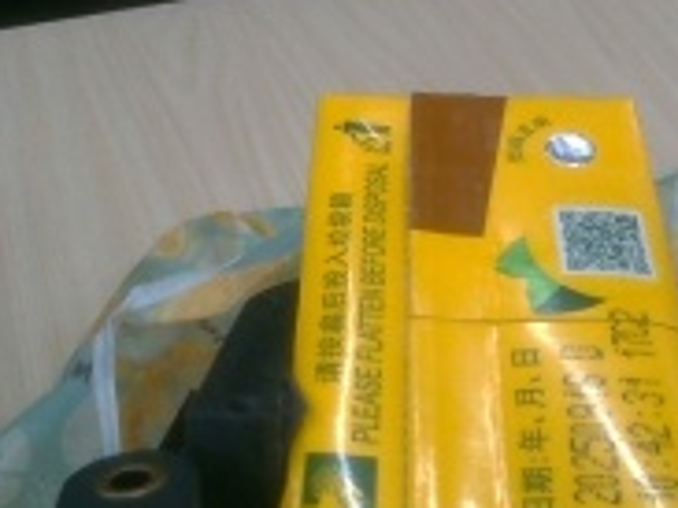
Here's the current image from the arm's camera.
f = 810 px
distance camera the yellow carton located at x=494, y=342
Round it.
about 3 in

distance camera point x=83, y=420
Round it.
about 10 in

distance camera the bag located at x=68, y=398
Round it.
about 10 in

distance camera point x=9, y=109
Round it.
about 17 in

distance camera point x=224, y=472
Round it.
about 3 in

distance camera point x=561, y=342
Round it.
about 3 in

